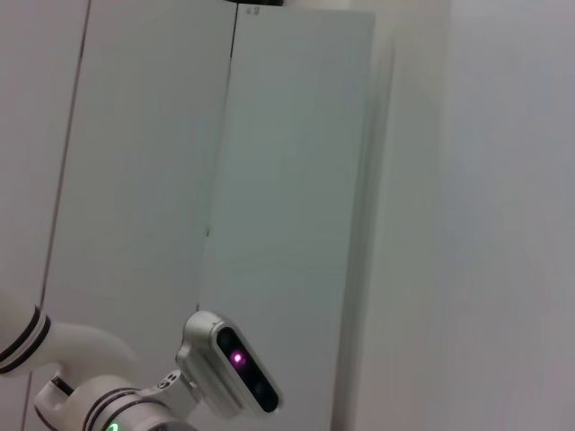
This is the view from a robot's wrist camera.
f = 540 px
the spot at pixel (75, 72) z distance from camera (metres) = 1.47
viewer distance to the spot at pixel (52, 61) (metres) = 1.46
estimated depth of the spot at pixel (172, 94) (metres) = 1.50
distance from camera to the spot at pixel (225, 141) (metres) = 1.49
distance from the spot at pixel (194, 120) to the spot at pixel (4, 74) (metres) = 0.50
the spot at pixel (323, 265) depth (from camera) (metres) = 1.48
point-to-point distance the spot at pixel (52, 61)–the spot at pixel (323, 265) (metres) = 0.91
